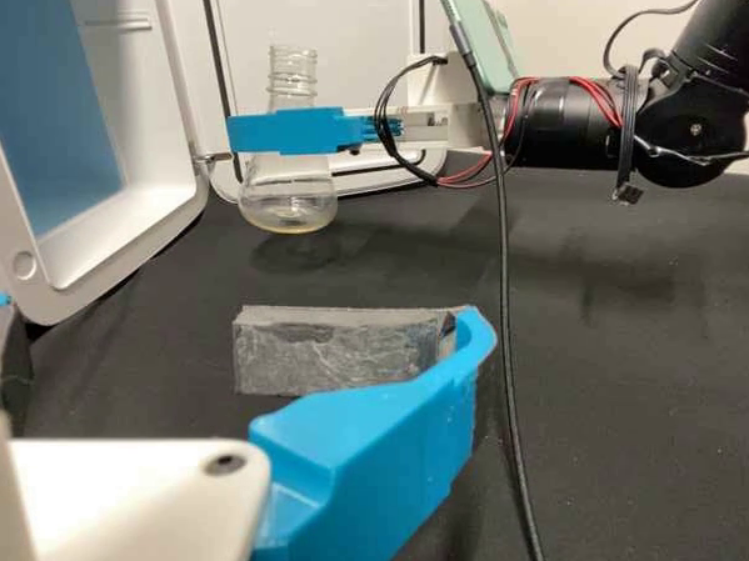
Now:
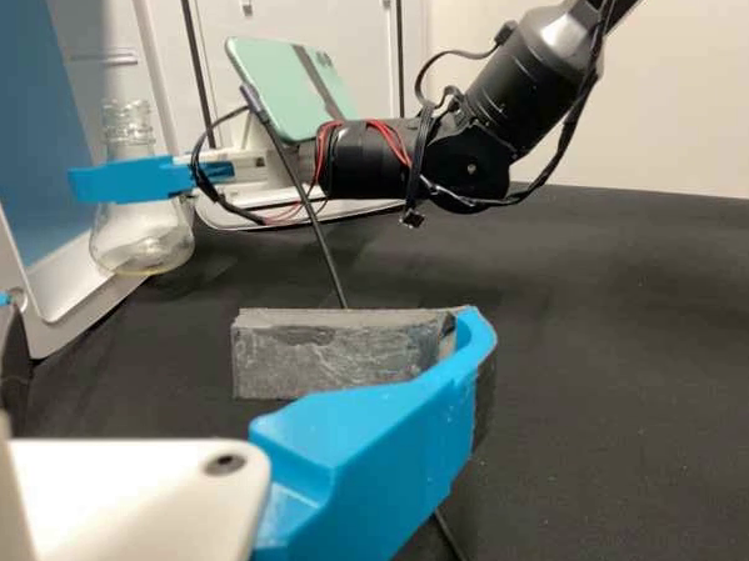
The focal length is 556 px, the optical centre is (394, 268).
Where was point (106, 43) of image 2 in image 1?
[121, 6]
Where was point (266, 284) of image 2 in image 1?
[281, 258]
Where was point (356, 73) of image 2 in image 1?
[377, 41]
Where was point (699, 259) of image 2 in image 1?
[736, 238]
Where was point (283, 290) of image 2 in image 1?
[297, 264]
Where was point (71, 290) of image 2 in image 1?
[83, 259]
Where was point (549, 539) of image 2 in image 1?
[574, 523]
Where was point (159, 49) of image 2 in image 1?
[174, 14]
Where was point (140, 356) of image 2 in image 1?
[151, 326]
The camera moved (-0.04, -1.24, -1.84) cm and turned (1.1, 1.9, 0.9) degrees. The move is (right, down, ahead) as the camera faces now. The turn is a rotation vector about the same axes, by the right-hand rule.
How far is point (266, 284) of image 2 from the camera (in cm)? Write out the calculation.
In image 1: (281, 258)
Lens distortion: small
Corrected for the turn = (281, 258) rotated by (-1.1, -1.9, -0.9) degrees = (262, 271)
Parallax in y = 271 - 284 = -13 px
Pixels from centre = 271 - 268 = 3 px
Depth = (focal length × move down - pixels from centre × move ahead) / parallax = (556 × (-1.24) - 3 × (-1.84)) / (-13) = (-689.44 - (-5.52)) / (-13) = -683.92 / (-13) = 52.6 cm
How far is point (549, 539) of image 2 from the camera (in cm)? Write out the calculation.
In image 1: (574, 523)
Lens distortion: small
Corrected for the turn = (574, 523) rotated by (-1.1, -1.9, -0.9) degrees = (559, 531)
Parallax in x = 559 - 549 = 10 px
Pixels from centre = 559 - 394 = 165 px
Depth = (focal length × move right - pixels from centre × move ahead) / parallax = (556 × (-0.04) - 165 × (-1.84)) / 10 = (-22.24 - (-303.6)) / 10 = 281.36 / 10 = 28.1 cm
